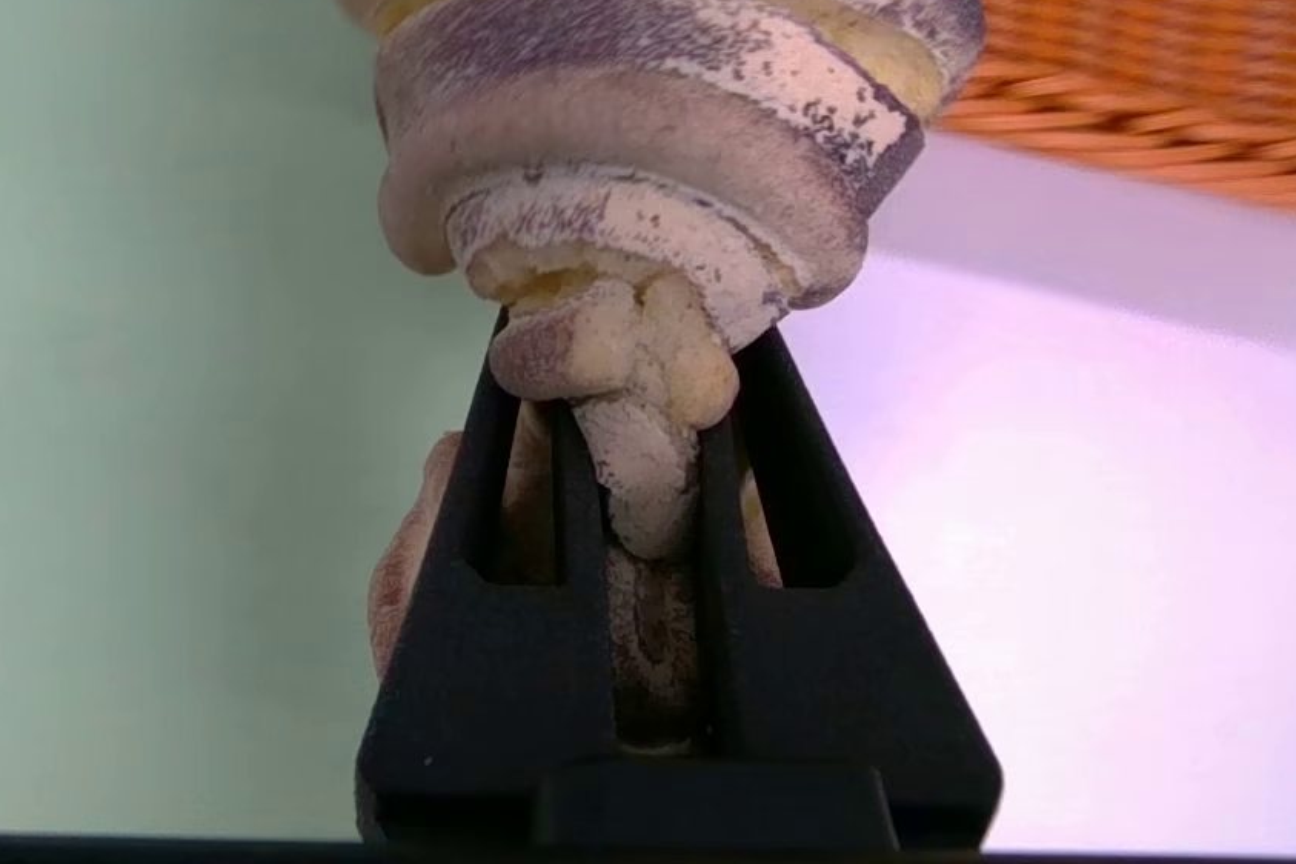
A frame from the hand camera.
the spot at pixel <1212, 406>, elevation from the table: 0.0 centimeters
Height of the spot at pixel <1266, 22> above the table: 1.6 centimeters
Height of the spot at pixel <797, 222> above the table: 17.7 centimeters
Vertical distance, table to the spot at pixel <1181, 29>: 1.6 centimeters
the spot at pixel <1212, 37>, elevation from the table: 1.6 centimeters
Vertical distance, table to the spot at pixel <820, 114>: 17.8 centimeters
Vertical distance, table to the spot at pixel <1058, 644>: 0.0 centimeters
